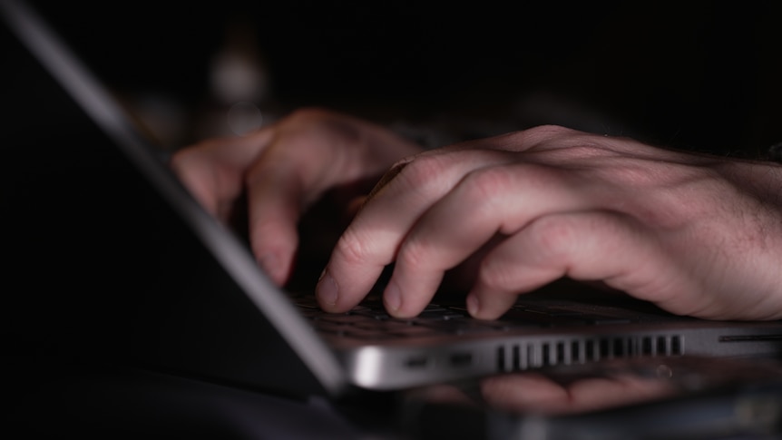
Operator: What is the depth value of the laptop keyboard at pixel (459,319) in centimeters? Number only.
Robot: 41.9
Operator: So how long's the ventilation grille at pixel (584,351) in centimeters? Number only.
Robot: 6.0
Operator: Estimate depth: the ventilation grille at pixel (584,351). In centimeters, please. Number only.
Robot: 38.0
